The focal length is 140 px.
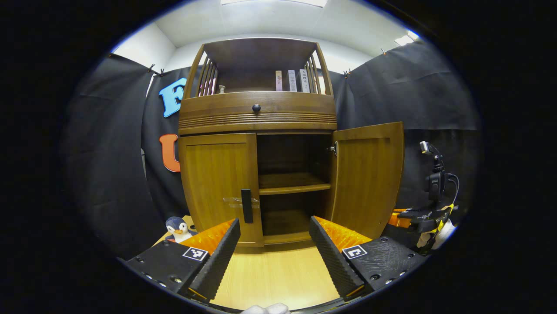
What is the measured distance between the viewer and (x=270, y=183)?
1.780ft

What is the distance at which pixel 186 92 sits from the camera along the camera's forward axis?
14.76 inches

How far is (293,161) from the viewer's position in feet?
2.589

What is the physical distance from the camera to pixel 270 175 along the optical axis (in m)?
0.708

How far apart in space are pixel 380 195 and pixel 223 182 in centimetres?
44.5

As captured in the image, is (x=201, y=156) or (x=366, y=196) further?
(x=201, y=156)

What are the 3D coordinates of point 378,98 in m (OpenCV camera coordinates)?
(0.763, -0.516, 0.736)

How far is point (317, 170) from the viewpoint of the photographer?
0.614 metres

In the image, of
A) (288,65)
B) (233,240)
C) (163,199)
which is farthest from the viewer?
(163,199)

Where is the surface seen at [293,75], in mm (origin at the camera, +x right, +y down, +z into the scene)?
(87, -490, 593)

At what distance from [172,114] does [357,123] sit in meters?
1.462

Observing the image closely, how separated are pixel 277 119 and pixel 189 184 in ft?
1.232

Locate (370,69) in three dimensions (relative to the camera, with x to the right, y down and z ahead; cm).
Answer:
(75.8, -81.7, 69.8)

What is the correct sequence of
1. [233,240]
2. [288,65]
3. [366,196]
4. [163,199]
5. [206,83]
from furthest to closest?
[163,199], [288,65], [206,83], [366,196], [233,240]

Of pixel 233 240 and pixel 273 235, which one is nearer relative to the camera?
pixel 233 240

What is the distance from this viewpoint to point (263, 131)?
416 mm

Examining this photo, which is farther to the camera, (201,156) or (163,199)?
(163,199)

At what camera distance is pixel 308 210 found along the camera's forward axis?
74.6 centimetres

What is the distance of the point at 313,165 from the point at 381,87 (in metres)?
0.866

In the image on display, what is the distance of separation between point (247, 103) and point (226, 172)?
0.837 feet

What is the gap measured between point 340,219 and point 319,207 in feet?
0.620

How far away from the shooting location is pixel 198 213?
413 millimetres

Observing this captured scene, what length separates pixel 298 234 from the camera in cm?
54.3
